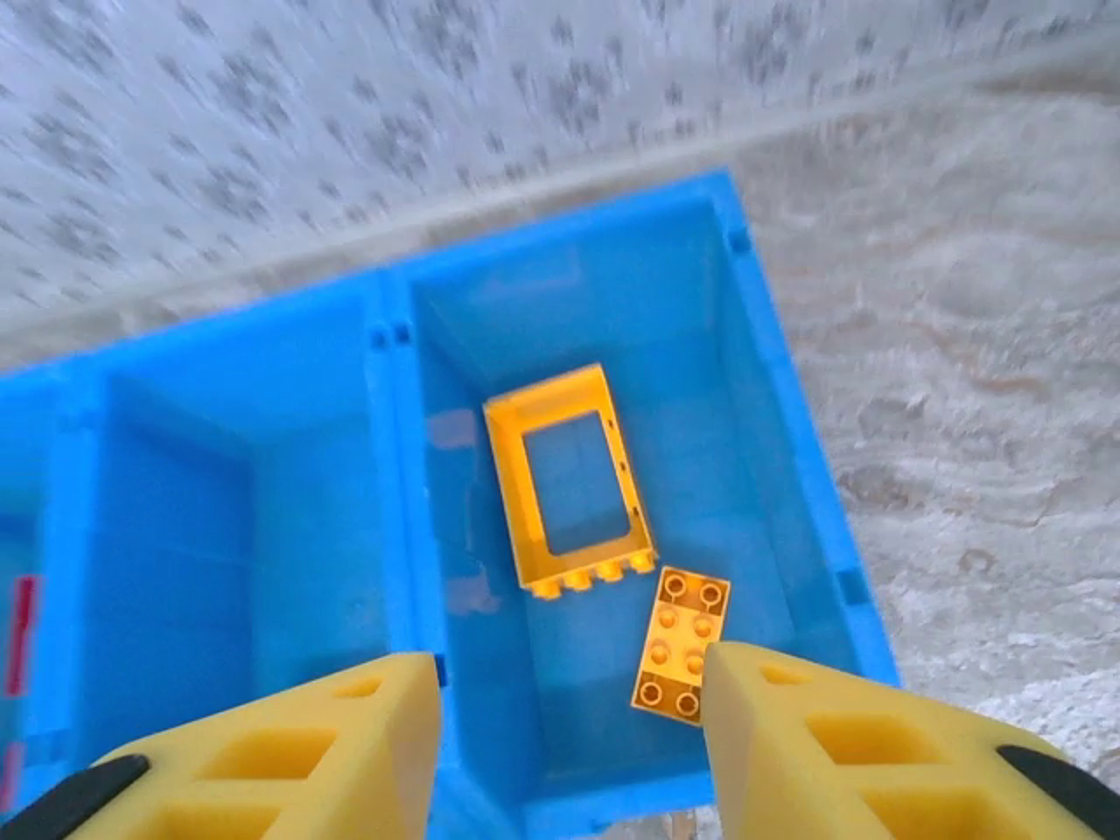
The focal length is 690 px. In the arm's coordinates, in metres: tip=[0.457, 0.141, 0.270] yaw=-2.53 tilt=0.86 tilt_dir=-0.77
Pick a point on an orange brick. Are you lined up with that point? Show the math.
Orange brick: at (683, 643)
Where the gripper would land if lowered straight down: (684, 698)
Error right in the picture ≈ 0.002 m
Error up in the picture ≈ 0.023 m
Picture right, in the arm's axes = (cos(yaw), sin(yaw)) = (cos(-2.53), sin(-2.53)) = (-0.819, -0.574)
Picture up, in the arm's axes = (-sin(yaw), cos(yaw)) = (0.574, -0.819)
Move = error right × picture right + error up × picture up = 0.002 × (-0.819, -0.574) + 0.023 × (0.574, -0.819) = (0.012, -0.020) m
New position = tip + move = (0.457, 0.141) + (0.012, -0.020) = (0.469, 0.121) m
Distance to move = √(0.012² + (-0.020)²) = 0.023 m
Lined up (within 0.02 m)? 0.023 ≥ 0.02, so no
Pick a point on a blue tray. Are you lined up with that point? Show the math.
Blue tray: at (783, 403)
Where the gripper would land if lowered straight down: (684, 698)
Error right in the picture ≈ 0.049 m
Error up in the picture ≈ 0.095 m
Picture right, in the arm's axes = (cos(yaw), sin(yaw)) = (cos(-2.53), sin(-2.53)) = (-0.819, -0.574)
Picture up, in the arm's axes = (-sin(yaw), cos(yaw)) = (0.574, -0.819)
Move = error right × picture right + error up × picture up = 0.049 × (-0.819, -0.574) + 0.095 × (0.574, -0.819) = (0.014, -0.106) m
New position = tip + move = (0.457, 0.141) + (0.014, -0.106) = (0.471, 0.035) m
Distance to move = √(0.014² + (-0.106)²) = 0.107 m
Lined up (within 0.02 m)? 0.107 ≥ 0.02, so no
